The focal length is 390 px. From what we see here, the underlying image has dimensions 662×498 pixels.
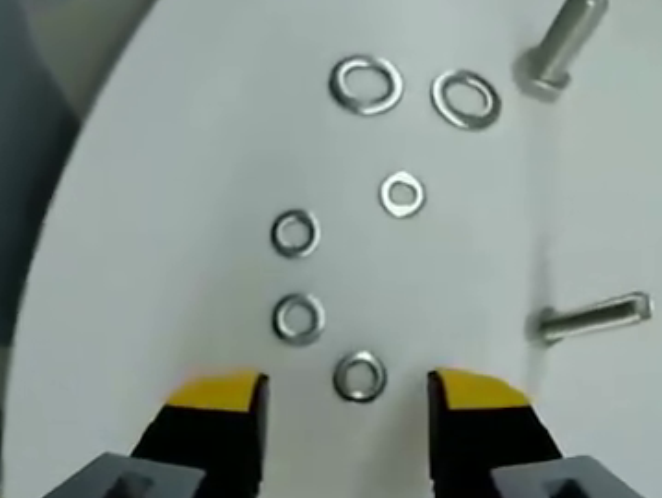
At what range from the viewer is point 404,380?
0.449 feet

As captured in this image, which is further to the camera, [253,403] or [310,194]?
[310,194]

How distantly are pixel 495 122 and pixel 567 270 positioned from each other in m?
0.08

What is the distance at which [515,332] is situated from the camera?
142 millimetres

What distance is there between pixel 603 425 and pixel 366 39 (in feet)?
0.72

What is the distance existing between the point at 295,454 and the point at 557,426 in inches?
4.13

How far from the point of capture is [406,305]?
14.4 cm

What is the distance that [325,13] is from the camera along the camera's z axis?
7.32 inches

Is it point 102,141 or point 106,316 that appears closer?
point 106,316

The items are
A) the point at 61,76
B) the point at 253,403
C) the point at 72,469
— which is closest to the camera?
the point at 253,403

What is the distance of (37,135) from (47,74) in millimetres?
38

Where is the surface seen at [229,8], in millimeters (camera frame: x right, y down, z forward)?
(-59, -136, 188)

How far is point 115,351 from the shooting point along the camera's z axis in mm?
137

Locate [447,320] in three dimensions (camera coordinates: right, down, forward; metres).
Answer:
(0.044, 0.028, 0.143)

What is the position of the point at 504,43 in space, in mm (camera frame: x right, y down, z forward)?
(99, -114, 184)

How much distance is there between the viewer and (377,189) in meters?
0.16

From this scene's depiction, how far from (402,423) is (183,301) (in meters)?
0.09

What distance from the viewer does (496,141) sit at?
0.541 feet

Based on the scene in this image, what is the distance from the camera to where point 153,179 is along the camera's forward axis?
157mm

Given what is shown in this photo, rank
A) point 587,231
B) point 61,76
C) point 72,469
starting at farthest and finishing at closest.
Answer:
point 61,76, point 587,231, point 72,469

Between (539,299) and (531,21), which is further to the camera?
(531,21)

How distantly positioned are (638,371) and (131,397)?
0.22 meters

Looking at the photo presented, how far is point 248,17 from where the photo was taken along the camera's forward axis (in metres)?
0.18
